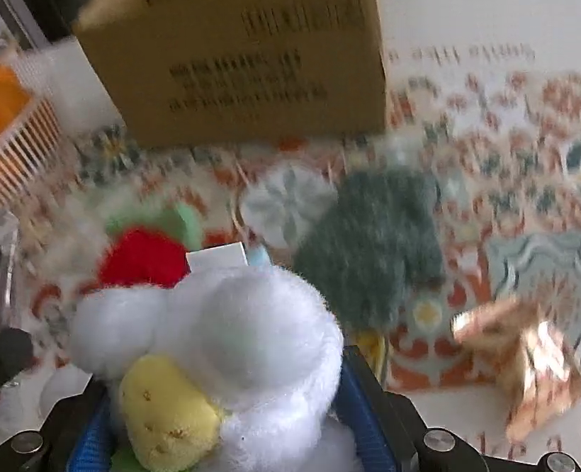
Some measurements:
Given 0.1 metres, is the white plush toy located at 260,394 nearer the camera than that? yes
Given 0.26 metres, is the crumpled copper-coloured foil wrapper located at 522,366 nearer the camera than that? yes
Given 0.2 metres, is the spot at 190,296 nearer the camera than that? yes
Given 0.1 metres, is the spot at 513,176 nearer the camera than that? no
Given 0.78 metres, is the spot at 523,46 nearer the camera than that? yes
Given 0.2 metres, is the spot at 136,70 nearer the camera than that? no
